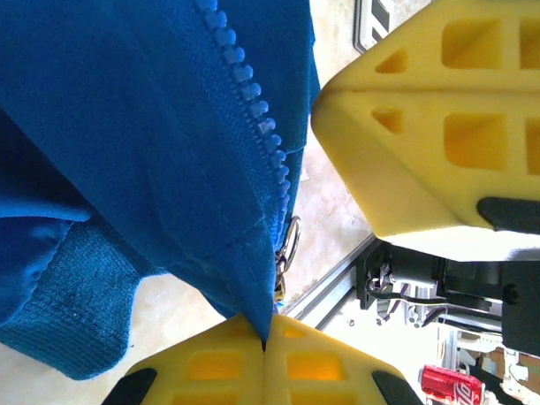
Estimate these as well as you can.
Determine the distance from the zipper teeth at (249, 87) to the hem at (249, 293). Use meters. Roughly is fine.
0.05
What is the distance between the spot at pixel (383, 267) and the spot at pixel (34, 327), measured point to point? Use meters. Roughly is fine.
0.40
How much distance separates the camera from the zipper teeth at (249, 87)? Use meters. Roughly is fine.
0.08
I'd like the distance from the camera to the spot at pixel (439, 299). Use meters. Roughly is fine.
0.42
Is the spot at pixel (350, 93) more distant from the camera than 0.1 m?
no
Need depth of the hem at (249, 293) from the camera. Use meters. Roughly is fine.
0.08
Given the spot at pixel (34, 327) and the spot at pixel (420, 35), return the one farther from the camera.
spot at pixel (34, 327)
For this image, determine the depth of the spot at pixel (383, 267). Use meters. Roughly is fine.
0.44
